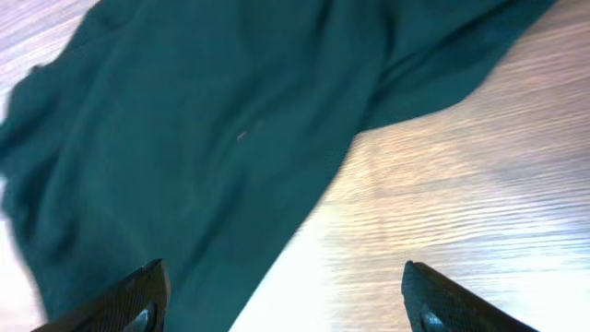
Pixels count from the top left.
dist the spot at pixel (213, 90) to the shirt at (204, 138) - 45 millimetres
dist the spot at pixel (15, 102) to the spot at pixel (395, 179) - 408 millimetres
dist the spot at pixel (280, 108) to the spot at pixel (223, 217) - 116 millimetres
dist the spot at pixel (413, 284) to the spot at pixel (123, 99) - 307 millimetres
